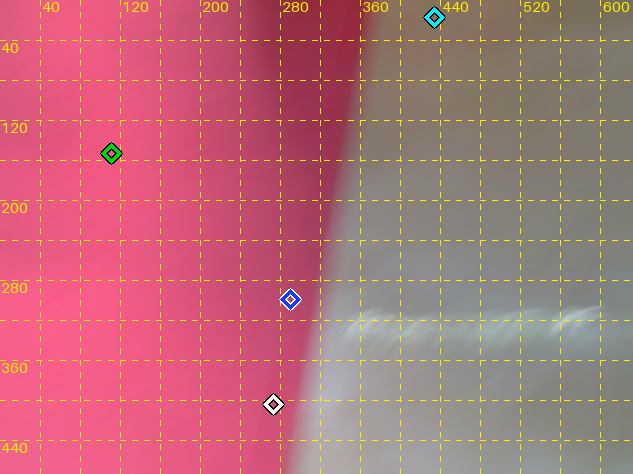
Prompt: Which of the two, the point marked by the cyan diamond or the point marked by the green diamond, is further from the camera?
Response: the point marked by the green diamond

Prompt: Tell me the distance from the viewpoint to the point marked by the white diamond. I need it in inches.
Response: 3.4 inches

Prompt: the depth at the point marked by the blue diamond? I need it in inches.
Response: 3.4 inches

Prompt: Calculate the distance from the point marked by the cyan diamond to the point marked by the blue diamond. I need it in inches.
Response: 1.4 inches

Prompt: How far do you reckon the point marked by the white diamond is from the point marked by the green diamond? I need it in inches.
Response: 1.9 inches

